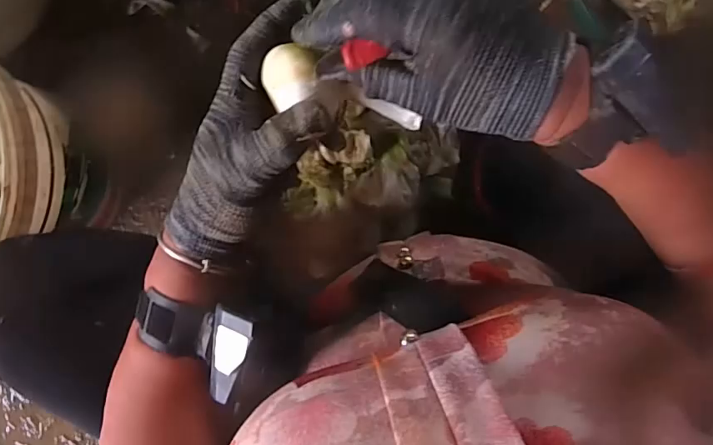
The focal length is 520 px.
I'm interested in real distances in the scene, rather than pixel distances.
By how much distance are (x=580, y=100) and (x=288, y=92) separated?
159 millimetres

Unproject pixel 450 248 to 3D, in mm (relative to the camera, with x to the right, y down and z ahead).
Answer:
(72, 21, 389)

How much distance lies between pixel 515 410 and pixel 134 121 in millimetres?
830

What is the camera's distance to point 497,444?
0.20 meters

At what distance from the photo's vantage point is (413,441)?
0.688ft

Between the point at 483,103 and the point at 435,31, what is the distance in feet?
0.14

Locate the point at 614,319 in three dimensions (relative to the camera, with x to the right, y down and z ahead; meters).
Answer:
(0.138, 0.053, 0.245)

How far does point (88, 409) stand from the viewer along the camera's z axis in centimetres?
33.1

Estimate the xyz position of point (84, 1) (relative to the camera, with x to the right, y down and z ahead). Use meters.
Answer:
(-0.441, -0.361, 0.698)

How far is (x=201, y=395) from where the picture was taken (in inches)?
11.90

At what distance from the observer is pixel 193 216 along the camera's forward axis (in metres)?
0.28

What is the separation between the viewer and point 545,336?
0.24m

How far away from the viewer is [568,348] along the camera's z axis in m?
0.23

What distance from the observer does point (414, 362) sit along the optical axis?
25.3 cm

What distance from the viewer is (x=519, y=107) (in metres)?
0.25
